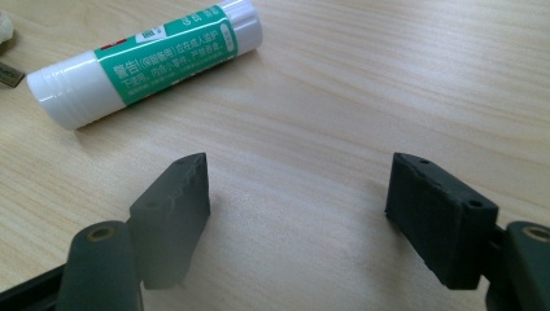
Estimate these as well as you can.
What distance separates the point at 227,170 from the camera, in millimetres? 117 millimetres
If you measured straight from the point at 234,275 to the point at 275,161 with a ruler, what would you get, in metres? 0.047 metres
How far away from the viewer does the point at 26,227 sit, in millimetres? 105 millimetres
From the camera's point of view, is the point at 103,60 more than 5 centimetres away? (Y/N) Y
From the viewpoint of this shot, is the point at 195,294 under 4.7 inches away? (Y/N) Y
